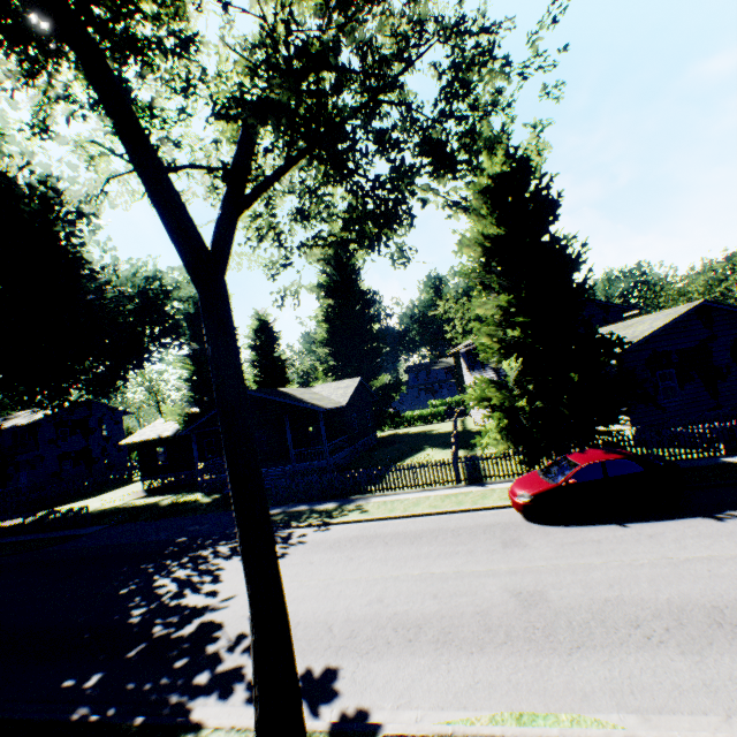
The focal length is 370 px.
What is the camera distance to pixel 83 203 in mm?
27016

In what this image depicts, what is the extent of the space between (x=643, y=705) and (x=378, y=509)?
35.4 ft

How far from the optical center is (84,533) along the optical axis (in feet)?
65.2

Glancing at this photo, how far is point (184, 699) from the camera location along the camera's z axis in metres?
6.51

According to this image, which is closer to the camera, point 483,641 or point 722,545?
point 483,641

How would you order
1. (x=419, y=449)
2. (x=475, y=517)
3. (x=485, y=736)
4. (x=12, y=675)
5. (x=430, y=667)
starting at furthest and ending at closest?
(x=419, y=449) → (x=475, y=517) → (x=12, y=675) → (x=430, y=667) → (x=485, y=736)

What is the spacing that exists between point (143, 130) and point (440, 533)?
12.1 metres

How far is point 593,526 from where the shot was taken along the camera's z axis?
10430 mm

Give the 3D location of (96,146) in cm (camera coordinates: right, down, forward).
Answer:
(-631, -514, 854)

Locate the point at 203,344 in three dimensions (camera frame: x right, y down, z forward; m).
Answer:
(-15.95, -2.28, 35.56)

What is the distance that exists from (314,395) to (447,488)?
53.8ft

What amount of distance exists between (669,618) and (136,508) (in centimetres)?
2835

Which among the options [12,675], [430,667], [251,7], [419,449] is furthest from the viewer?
[419,449]

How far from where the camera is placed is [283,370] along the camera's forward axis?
44.1m

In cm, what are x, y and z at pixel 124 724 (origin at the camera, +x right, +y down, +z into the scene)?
(-398, 582, 602)

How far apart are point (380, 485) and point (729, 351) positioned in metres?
19.6

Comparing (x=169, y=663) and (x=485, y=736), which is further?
(x=169, y=663)

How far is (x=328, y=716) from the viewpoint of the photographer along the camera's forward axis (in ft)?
18.5

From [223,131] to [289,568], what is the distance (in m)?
12.3

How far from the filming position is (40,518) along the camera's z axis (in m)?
22.6

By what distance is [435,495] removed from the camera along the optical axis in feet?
51.4

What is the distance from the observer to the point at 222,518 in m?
18.1

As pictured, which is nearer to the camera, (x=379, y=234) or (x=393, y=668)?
(x=379, y=234)
